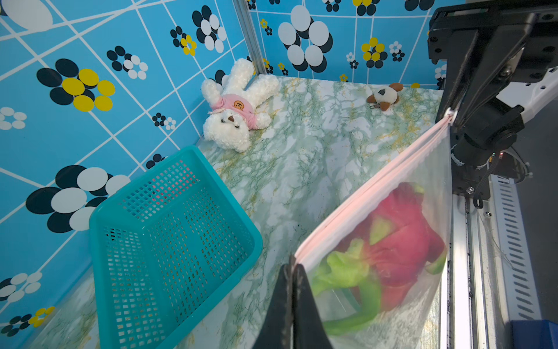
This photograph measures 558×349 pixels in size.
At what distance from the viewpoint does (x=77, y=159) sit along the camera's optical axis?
0.437m

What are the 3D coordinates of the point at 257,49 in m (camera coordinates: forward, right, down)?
(0.832, -0.132, -0.459)

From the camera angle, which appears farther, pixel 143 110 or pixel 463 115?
pixel 143 110

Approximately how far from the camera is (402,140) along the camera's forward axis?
53.6cm

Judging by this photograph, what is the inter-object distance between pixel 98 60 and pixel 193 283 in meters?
0.499

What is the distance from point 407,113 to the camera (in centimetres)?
58.8

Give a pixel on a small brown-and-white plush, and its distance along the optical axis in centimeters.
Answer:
(385,95), 60.2 centimeters

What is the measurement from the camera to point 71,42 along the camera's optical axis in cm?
38.7

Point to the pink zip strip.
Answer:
[377, 184]

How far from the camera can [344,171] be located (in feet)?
1.671

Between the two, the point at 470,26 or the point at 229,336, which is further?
the point at 229,336

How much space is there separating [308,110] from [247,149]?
24.3 centimetres

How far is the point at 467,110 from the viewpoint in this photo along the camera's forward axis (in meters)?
0.177

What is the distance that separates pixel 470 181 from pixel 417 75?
0.414 m

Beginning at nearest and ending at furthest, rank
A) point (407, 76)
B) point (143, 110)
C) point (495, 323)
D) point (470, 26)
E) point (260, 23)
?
1. point (470, 26)
2. point (495, 323)
3. point (143, 110)
4. point (407, 76)
5. point (260, 23)

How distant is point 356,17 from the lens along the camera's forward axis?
0.624m

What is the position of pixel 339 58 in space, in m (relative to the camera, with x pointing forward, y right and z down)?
(0.740, 0.194, -0.373)

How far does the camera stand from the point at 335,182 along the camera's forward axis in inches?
19.50

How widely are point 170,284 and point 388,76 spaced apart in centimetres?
87.6
